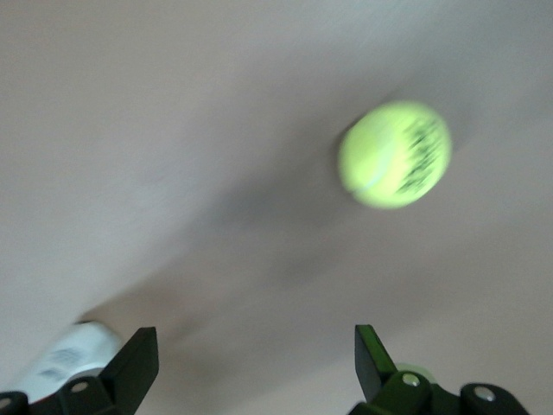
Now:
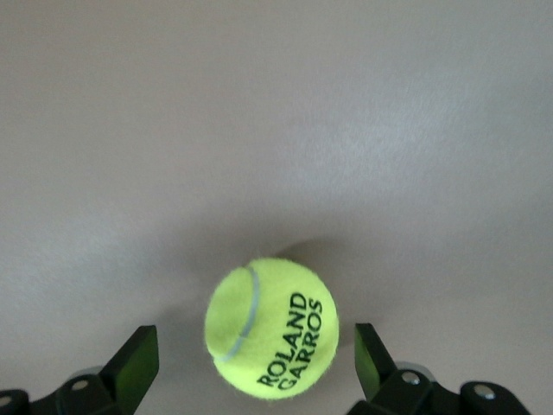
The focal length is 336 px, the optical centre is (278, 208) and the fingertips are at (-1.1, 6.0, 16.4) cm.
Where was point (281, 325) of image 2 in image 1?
[413, 144]
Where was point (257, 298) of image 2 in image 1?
[386, 137]
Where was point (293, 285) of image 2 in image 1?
[412, 115]
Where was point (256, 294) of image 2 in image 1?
[382, 136]
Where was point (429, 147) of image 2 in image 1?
out of view
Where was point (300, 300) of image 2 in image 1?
[422, 122]
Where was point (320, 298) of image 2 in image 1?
[434, 118]
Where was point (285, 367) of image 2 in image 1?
[423, 168]
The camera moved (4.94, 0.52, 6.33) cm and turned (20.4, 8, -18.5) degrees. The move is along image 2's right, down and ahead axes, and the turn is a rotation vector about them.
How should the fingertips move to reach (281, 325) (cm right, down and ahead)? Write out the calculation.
Match in image 1: (413, 144)
Lens distortion: small
Corrected for the turn = (413, 144) rotated by (-20.4, -8, 18.5) degrees = (357, 301)
Disparity in x = 357 − 281 = 76 px
Pixels from centre = 357 − 278 = 79 px
Depth = (focal length × move right − pixels from centre × move ahead) ÷ disparity = (336 × 4.94 − 79 × 6.33) ÷ 76 = (1659.84 − 500.07) ÷ 76 = 1159.77 ÷ 76 = 15.3 cm
Right of the camera = (x − centre x) × depth ÷ focal length = (281 − 278) × 15.3 ÷ 336 = 0.1 cm
Down from the camera = (y − centre y) × depth ÷ focal length = (325 − 208) × 15.3 ÷ 336 = 5.3 cm
Offset = (right, down, depth) − fingertips = (0.1, 5.3, 15.3) − (-1.1, 6.0, 16.4) = (1.2, -0.7, -1.1) cm
Between the fingers? yes
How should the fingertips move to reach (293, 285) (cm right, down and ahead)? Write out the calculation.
Match in image 1: (412, 115)
Lens distortion: small
Corrected for the turn = (412, 115) rotated by (-20.4, -8, 18.5) degrees = (362, 274)
Disparity in x = 362 − 293 = 69 px
Pixels from centre = 362 − 278 = 84 px
Depth = (focal length × move right − pixels from centre × move ahead) ÷ disparity = (336 × 4.94 − 84 × 6.33) ÷ 69 = (1659.84 − 531.72) ÷ 69 = 1128.12 ÷ 69 = 16.3 cm
Right of the camera = (x − centre x) × depth ÷ focal length = (293 − 278) × 16.3 ÷ 336 = 0.7 cm
Down from the camera = (y − centre y) × depth ÷ focal length = (285 − 208) × 16.3 ÷ 336 = 3.7 cm
Offset = (right, down, depth) − fingertips = (0.7, 3.7, 16.3) − (-1.1, 6.0, 16.4) = (1.8, -2.3, -0.1) cm
Between the fingers? no
